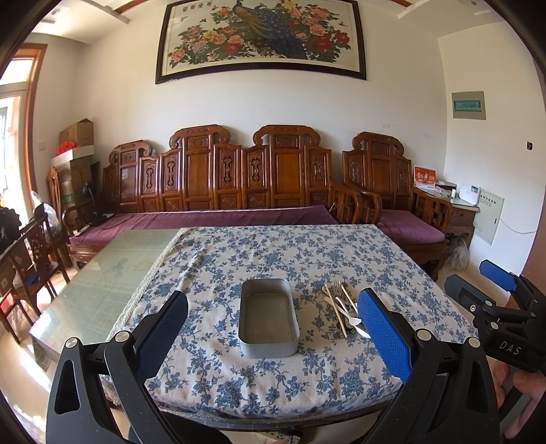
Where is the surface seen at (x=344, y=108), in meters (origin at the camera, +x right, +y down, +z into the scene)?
(0.592, -1.026, 1.447)

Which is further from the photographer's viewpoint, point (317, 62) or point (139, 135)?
point (139, 135)

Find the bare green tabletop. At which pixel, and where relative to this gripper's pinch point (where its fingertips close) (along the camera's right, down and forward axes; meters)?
[113, 269], offset (-0.612, 0.108, 0.496)

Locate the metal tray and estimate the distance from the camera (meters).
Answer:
[268, 317], 0.482 meters

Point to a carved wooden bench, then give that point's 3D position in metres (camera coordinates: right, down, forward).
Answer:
[238,178], at (-0.261, -0.419, 1.567)

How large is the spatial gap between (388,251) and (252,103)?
1432mm

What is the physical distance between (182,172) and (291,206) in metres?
0.924

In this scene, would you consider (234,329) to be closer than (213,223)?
Yes

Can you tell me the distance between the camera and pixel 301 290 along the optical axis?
577 mm

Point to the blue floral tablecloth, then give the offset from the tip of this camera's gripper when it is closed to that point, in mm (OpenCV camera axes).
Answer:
[273, 256], offset (2, 51, 616)

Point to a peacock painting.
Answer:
(262,37)

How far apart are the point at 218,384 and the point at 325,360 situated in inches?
8.64

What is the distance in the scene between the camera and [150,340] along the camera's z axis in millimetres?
69

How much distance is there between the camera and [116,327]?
394 millimetres

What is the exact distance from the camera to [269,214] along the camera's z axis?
145.3 cm

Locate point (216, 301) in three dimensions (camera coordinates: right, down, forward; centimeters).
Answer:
(-15.2, 18.7, 53.1)

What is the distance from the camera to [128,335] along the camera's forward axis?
0.065m

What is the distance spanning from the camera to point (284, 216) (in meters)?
1.426

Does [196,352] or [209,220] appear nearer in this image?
[196,352]

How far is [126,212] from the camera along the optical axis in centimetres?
157.9

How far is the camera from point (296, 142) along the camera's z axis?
4.996 ft

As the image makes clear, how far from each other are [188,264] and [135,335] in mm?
674
